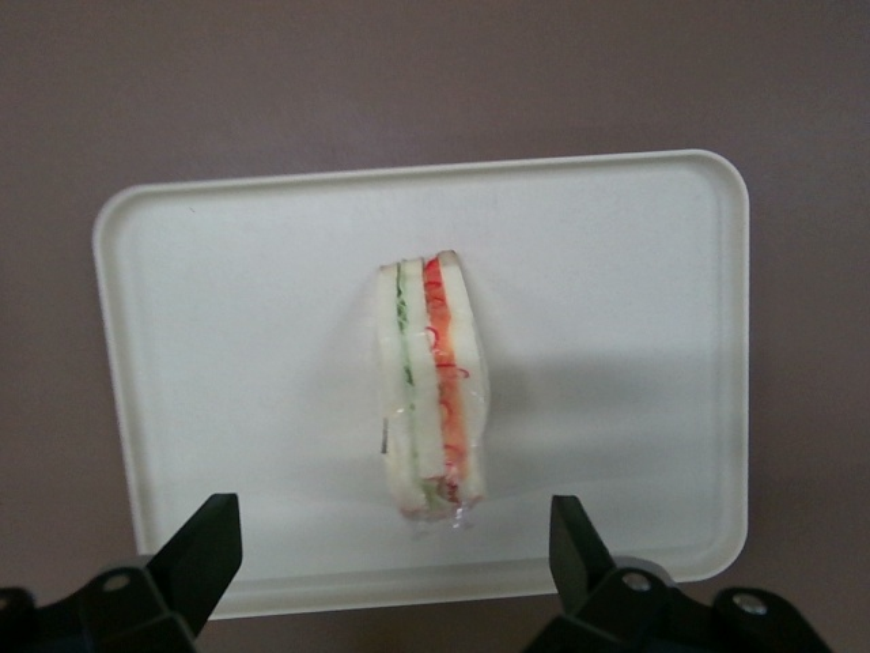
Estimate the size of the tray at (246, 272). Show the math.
Real size ~ 38.9 cm
Edge pixels: (116, 406), (748, 364)
Size in pixels = sqrt((748 - 116)**2 + (406 - 364)**2) = 633 px
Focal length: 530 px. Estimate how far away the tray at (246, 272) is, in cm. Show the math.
Distance from the camera = focal length * real size / size in pixels = 530 * 38.9 / 633 = 32.6 cm
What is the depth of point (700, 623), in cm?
9.8
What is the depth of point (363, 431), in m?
0.327
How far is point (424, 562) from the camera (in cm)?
33.8
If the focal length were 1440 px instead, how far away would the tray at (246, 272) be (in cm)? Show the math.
Distance from the camera = focal length * real size / size in pixels = 1440 * 38.9 / 633 = 88.5 cm
